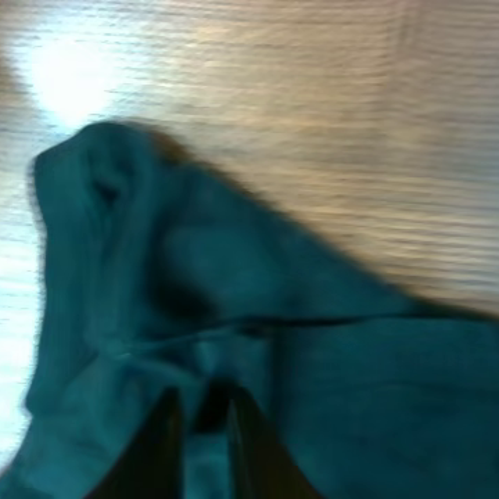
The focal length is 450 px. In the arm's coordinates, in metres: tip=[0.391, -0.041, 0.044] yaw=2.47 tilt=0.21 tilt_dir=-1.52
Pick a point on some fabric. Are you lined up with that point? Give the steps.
Fabric: at (429, 402)
Spot straight below the gripper: (226, 325)
Gap right in the picture: about 0.062 m
Gap up in the picture: about -0.022 m
Picture right, in the arm's axes = (cos(yaw), sin(yaw)) = (cos(2.47), sin(2.47)) = (-0.783, 0.622)
Picture up, in the arm's axes = (-sin(yaw), cos(yaw)) = (-0.622, -0.783)
Move = gap right * picture right + gap up * picture up = 0.062 * (-0.783, 0.622) + (-0.022) * (-0.622, -0.783) = (-0.035, 0.056) m
New position = tip + move = (0.391, -0.041) + (-0.035, 0.056) = (0.356, 0.015) m
Distance to move = sqrt((-0.035)^2 + 0.056^2) = 0.066 m
Lined up (within 0.02 m)? 0.066 >= 0.02, so no
